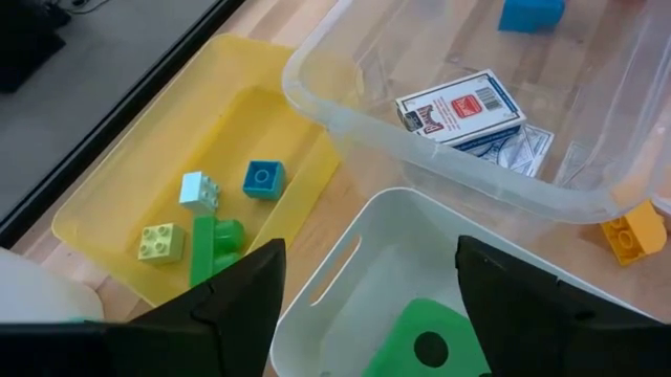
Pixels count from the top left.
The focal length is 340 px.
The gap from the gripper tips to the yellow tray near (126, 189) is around 323 millimeters.
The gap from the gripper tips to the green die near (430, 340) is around 110 millimeters.
